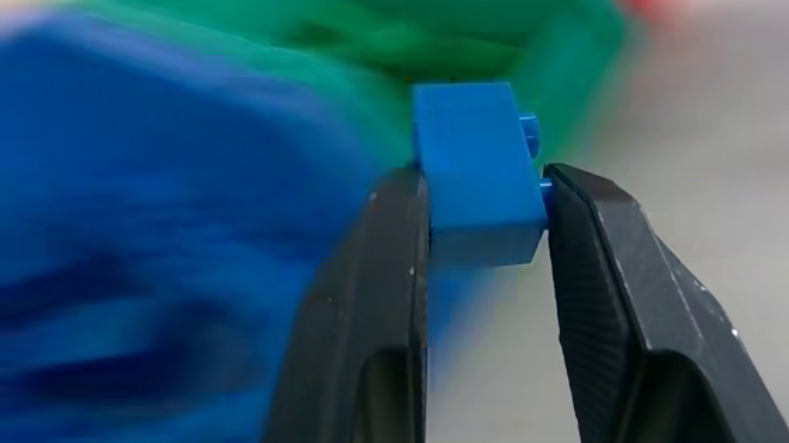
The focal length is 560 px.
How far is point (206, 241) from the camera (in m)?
0.187
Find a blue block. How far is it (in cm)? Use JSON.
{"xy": [477, 170], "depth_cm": 9.3}
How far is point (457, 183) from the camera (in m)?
0.091
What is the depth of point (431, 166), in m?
0.094
